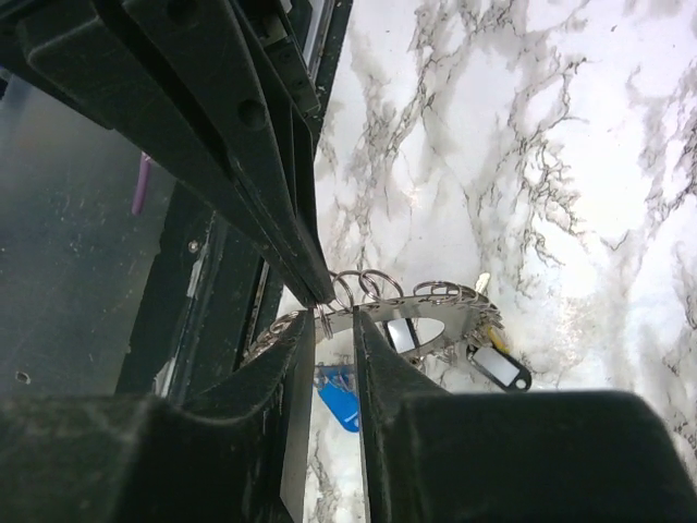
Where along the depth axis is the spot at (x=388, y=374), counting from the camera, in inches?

I'd say 3.6 inches.

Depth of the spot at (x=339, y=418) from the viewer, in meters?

The spot at (x=339, y=418) sits about 0.317 meters away.

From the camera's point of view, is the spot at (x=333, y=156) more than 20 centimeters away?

yes

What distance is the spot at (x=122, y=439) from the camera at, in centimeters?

Roughly 3.6 centimeters from the viewpoint.

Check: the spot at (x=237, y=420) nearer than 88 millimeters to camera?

yes

